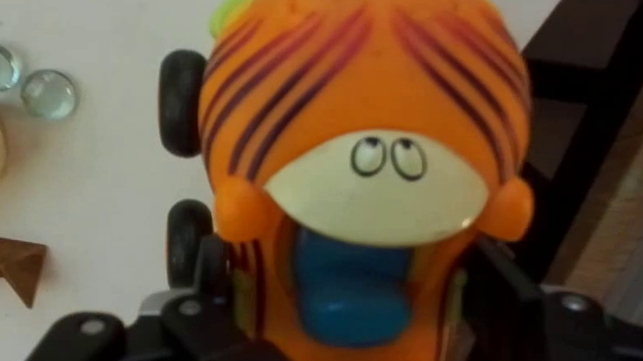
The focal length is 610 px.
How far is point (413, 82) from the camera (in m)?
0.123
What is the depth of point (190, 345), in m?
0.108
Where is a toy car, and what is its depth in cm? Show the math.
Pixel: (349, 112)
Opposite edges: (209, 179), (517, 171)
Size in the image = sqrt((517 - 209)**2 + (179 - 171)**2) = 308 px
Physical size ~ 6.7 cm
Depth = focal length * physical size / size in the image = 610 * 6.7 / 308 = 13.3 cm
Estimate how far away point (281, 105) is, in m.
0.125
